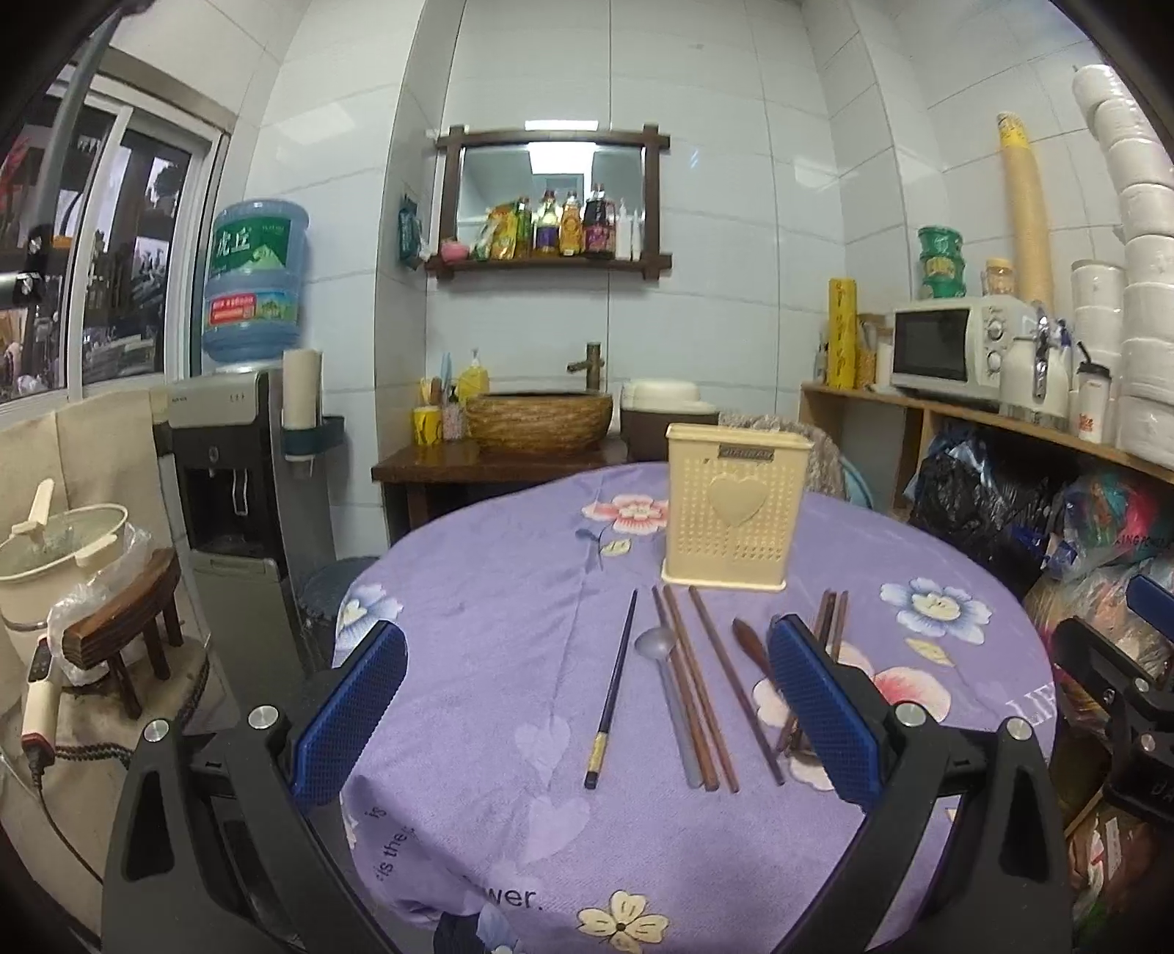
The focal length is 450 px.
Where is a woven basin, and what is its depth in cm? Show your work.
Pixel: (527, 422)
Endpoints: (538, 392), (538, 453)
Span in the image = 453 − 392 = 61 px
True span ≈ 14.1 cm
Depth = focal length × true span ÷ span in the image = 450 × 14.1 ÷ 61 = 104.0 cm
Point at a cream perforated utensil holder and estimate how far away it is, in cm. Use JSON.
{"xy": [735, 485], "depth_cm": 40.9}
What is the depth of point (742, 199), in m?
1.253
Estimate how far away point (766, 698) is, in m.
0.279
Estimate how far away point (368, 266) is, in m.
0.910
